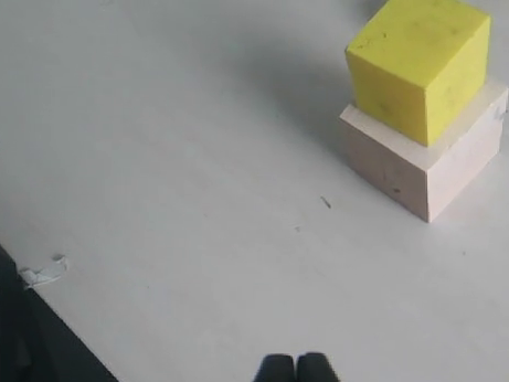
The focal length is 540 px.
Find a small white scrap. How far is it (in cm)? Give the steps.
Pixel: (49, 275)
Endpoints: (23, 281), (68, 263)
Span in the image = sqrt((68 - 23)^2 + (281 - 263)^2) = 48 px
True span: about 4.4 cm
Depth = focal length * true span / span in the image = 540 * 4.4 / 48 = 49.5 cm
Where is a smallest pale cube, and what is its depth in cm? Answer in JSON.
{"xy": [424, 177], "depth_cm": 35.5}
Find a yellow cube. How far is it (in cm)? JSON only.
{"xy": [416, 61], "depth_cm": 31.0}
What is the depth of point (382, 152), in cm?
37.8
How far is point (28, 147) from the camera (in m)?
0.560
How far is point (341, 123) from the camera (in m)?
0.390
